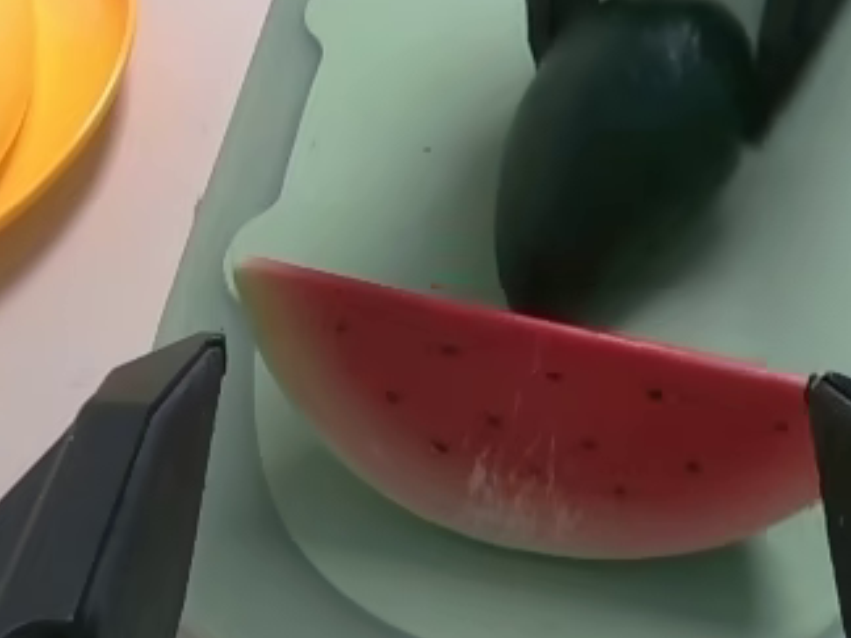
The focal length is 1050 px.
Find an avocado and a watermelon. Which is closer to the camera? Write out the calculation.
Avocado: pixel (636, 114), depth ≈ 24.7 cm
Watermelon: pixel (526, 434), depth ≈ 20.2 cm
Depths: 20.2 < 24.7
Closer: watermelon
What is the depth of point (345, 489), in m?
0.25
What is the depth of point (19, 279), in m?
0.29
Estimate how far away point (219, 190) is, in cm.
30.1
